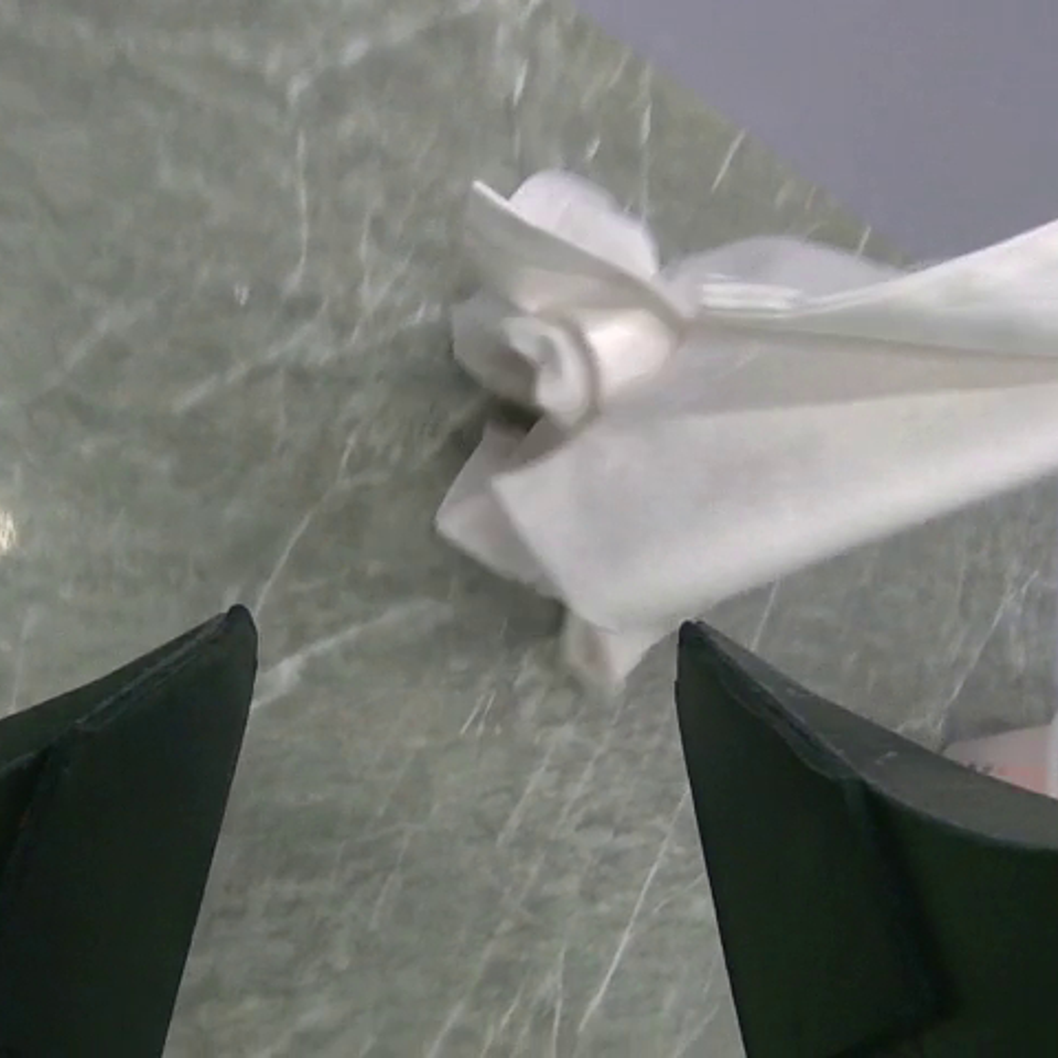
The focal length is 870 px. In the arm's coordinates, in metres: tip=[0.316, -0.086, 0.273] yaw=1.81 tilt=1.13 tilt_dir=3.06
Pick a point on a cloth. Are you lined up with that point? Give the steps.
Cloth: at (761, 406)
Spot straight below the gripper: (138, 648)
Gap right in the picture: about 0.127 m
Gap up in the picture: about 0.073 m
Picture right, in the arm's axes = (cos(yaw), sin(yaw)) = (cos(1.81), sin(1.81)) = (-0.237, 0.972)
Picture up, in the arm's axes = (-sin(yaw), cos(yaw)) = (-0.972, -0.237)
Move = gap right * picture right + gap up * picture up = 0.127 * (-0.237, 0.972) + 0.073 * (-0.972, -0.237) = (-0.101, 0.106) m
New position = tip + move = (0.316, -0.086) + (-0.101, 0.106) = (0.215, 0.020) m
Distance to move = sqrt((-0.101)^2 + 0.106^2) = 0.146 m
Lined up (within 0.02 m)? 0.146 >= 0.02, so no
